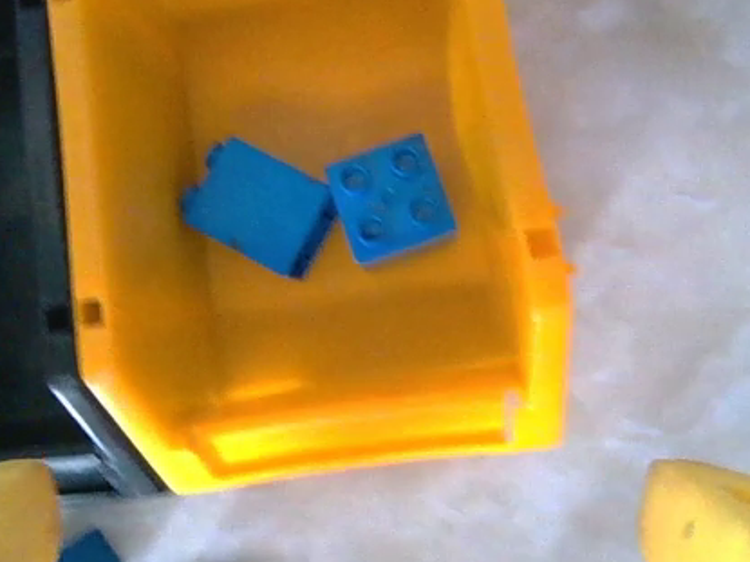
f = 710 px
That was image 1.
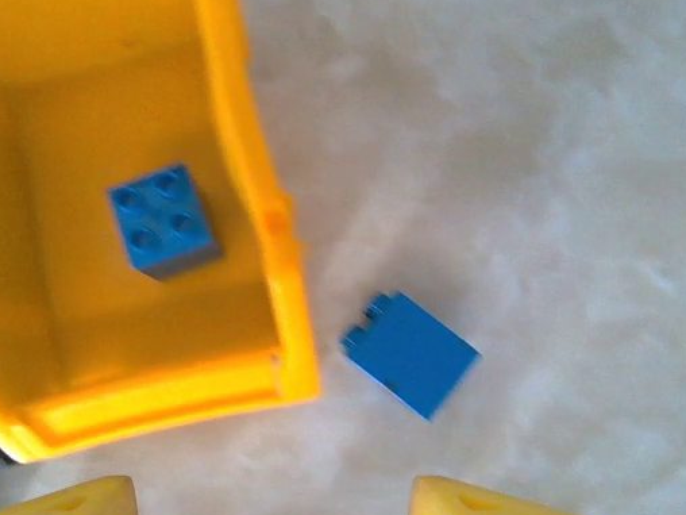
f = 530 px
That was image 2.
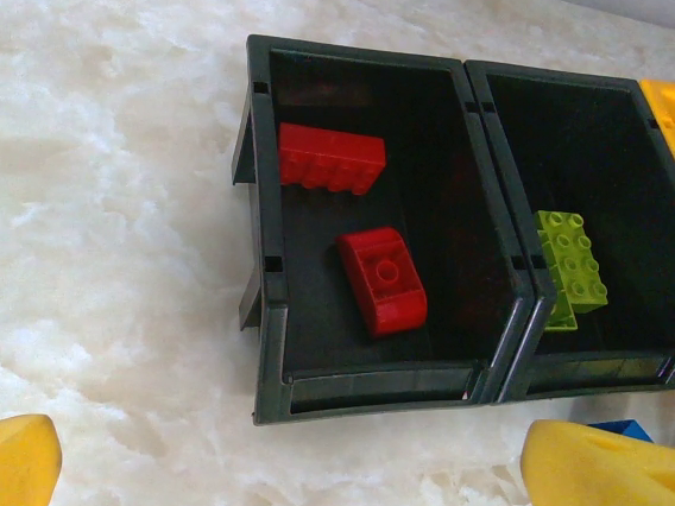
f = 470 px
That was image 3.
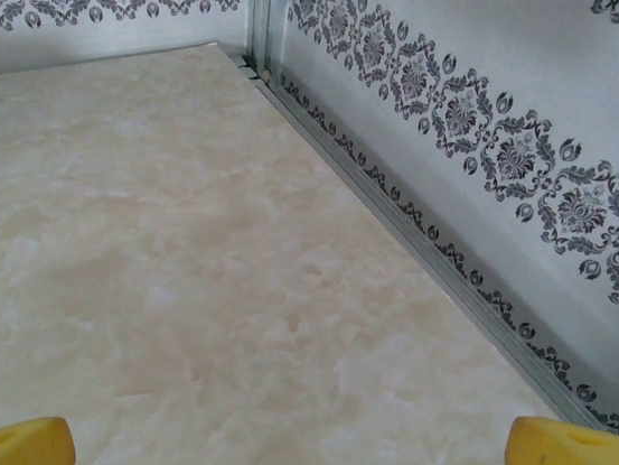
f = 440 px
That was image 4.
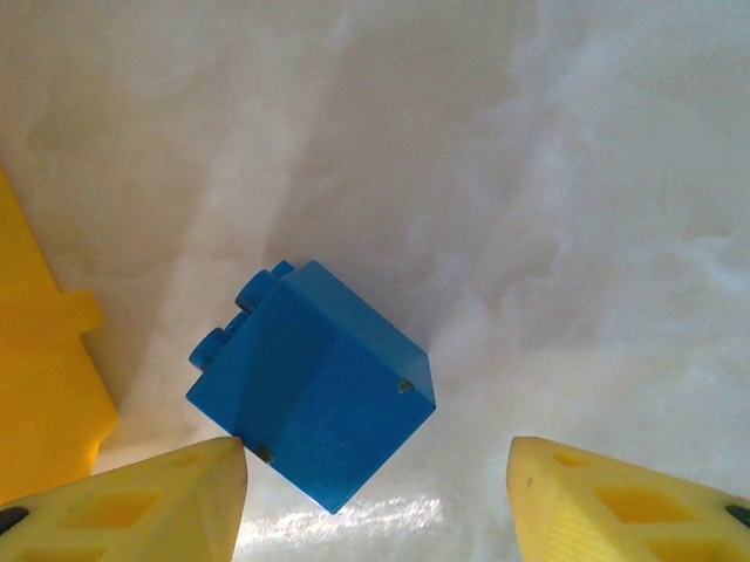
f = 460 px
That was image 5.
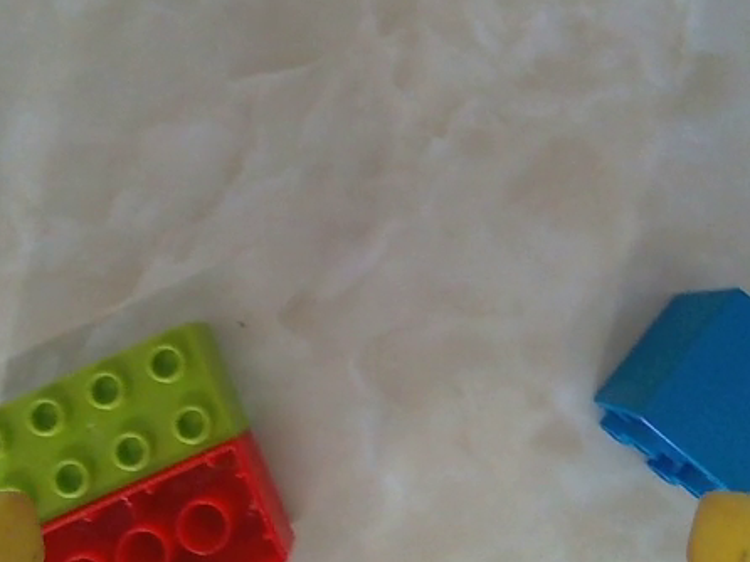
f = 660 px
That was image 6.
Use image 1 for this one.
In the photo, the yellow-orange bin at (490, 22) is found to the right of the gripper.
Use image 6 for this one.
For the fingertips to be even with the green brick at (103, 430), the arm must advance 0.060 metres.
